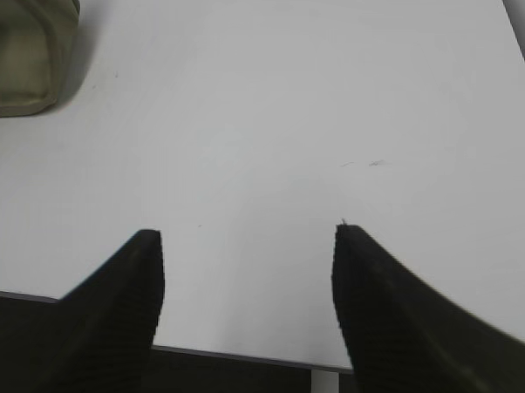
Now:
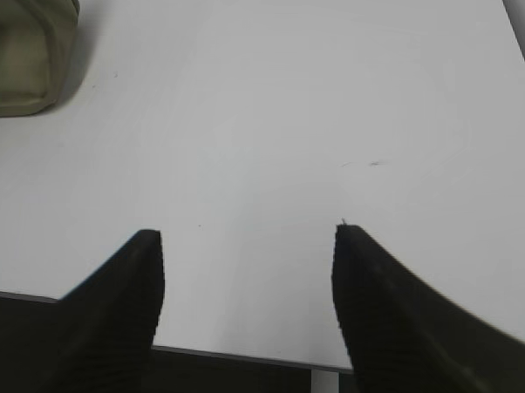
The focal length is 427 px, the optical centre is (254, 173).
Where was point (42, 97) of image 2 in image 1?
[42, 97]
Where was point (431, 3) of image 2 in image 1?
[431, 3]
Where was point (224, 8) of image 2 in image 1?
[224, 8]
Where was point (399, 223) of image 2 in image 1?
[399, 224]
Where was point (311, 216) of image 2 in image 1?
[311, 216]
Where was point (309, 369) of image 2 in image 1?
[308, 369]
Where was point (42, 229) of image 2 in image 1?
[42, 229]
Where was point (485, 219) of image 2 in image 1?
[485, 219]
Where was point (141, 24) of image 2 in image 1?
[142, 24]
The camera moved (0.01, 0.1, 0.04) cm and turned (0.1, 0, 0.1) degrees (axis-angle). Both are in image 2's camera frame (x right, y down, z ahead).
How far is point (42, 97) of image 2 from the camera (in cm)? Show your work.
Match in image 1: (42, 97)
Lens distortion: small
Corrected for the turn = (42, 97) rotated by (-0.1, 0, -0.1) degrees = (42, 98)
Shift in y = 98 − 97 = 1 px, too small to triangulate
Estimated depth ≈ 39.6 cm
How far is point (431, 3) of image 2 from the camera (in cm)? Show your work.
Match in image 1: (431, 3)
Lens distortion: small
Corrected for the turn = (431, 3) rotated by (-0.1, 0, -0.1) degrees = (431, 4)
Shift in y = 4 − 3 = 1 px, too small to triangulate
Estimated depth ≈ 48.3 cm
